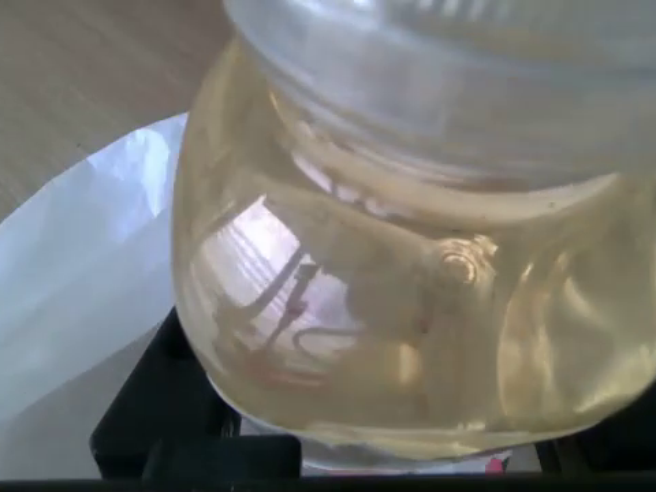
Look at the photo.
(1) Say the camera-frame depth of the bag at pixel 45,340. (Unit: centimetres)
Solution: 22.2
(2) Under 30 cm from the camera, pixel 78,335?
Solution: yes
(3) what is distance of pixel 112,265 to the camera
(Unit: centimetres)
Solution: 23.0
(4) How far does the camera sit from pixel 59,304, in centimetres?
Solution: 22.6
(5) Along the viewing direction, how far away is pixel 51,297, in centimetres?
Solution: 22.5
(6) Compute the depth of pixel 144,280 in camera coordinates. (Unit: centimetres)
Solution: 23.4
